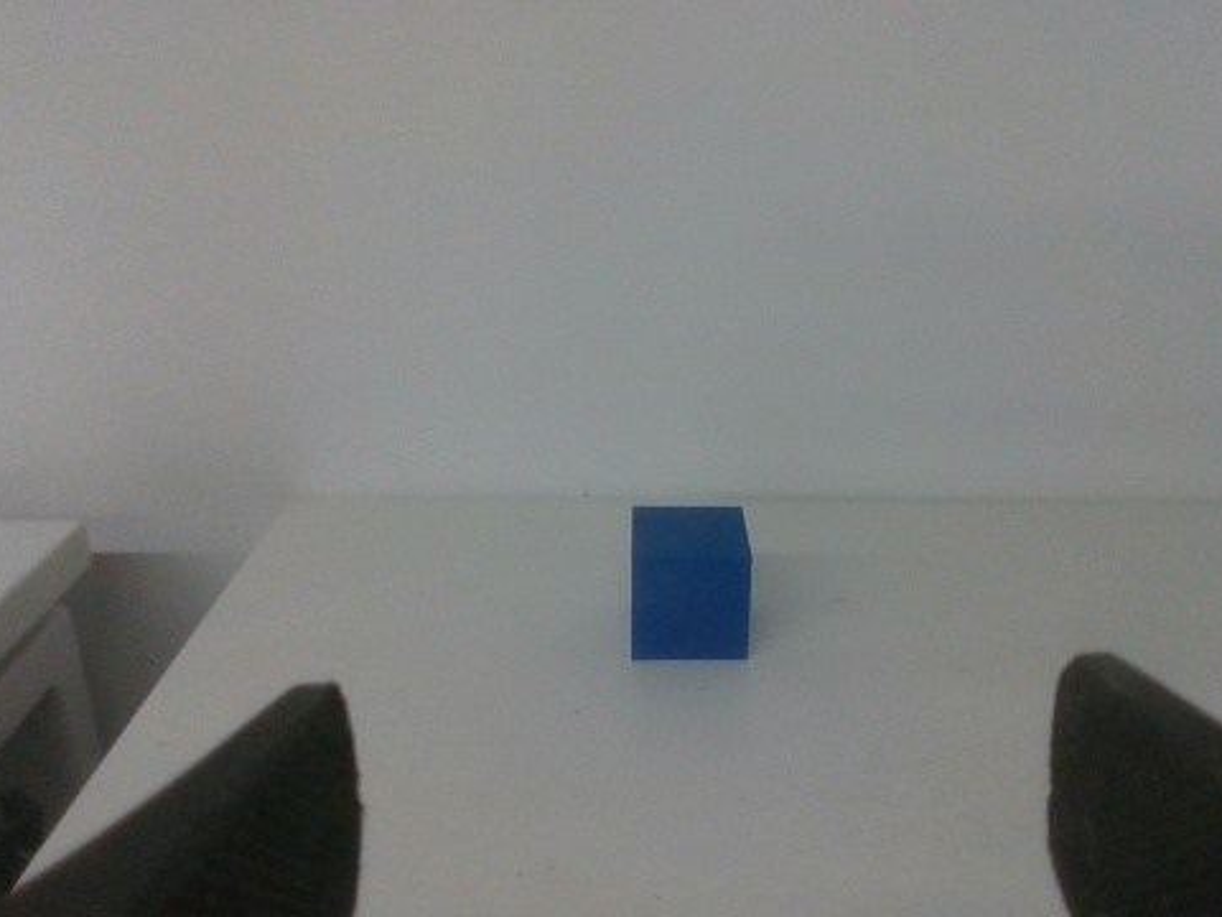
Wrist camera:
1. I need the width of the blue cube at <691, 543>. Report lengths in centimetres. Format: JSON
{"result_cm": 4.9}
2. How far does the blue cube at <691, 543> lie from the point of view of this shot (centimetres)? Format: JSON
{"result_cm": 48.5}
